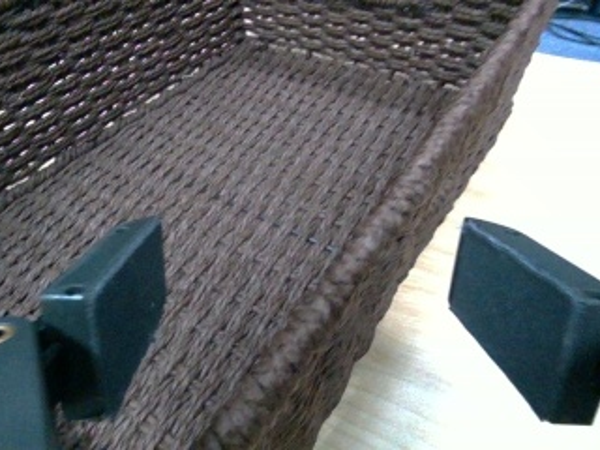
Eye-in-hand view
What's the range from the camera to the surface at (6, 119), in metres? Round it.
Roughly 0.25 metres.
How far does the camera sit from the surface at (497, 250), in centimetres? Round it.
Approximately 9 centimetres.
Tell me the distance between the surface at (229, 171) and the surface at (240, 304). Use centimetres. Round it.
Somewhere around 11 centimetres.
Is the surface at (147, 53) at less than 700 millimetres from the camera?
yep
